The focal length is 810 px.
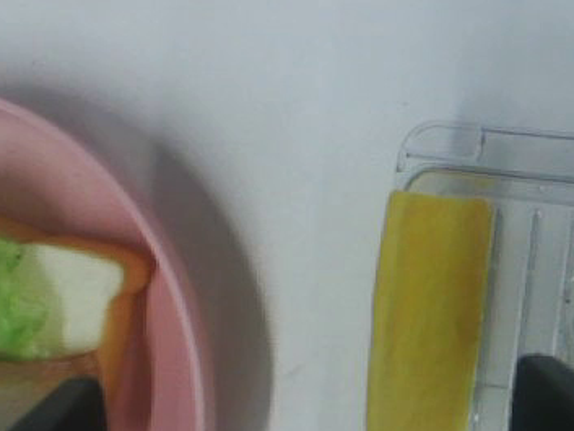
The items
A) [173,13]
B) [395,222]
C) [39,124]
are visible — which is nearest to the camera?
[395,222]

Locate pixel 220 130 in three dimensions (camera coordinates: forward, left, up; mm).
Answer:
(273, 22, 28)

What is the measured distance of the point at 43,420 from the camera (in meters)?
0.102

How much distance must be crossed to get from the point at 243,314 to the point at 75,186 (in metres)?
0.070

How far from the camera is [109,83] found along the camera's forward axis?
0.282m

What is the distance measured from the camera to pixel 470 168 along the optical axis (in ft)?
0.831

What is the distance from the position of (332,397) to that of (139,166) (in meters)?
0.101

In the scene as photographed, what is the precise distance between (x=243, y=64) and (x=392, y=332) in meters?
0.115

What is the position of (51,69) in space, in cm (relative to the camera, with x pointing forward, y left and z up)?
(28.7, 8.3, 5.1)

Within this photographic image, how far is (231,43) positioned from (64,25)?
62 mm

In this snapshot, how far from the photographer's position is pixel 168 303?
0.858ft

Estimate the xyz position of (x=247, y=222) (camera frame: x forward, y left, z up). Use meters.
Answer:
(0.270, 0.013, -0.002)

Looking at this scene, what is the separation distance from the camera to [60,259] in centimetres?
25.8

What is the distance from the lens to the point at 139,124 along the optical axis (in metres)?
0.279

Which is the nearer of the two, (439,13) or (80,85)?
(439,13)

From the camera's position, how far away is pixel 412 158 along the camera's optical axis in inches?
10.14

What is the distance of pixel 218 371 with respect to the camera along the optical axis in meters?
0.273

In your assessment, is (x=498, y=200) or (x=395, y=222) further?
(x=498, y=200)

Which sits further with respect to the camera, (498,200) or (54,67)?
(54,67)

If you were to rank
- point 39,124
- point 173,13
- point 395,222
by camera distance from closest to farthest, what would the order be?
point 395,222 → point 39,124 → point 173,13

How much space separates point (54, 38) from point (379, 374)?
171 millimetres

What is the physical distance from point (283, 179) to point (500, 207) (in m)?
0.070

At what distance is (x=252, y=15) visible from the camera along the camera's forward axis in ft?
0.886
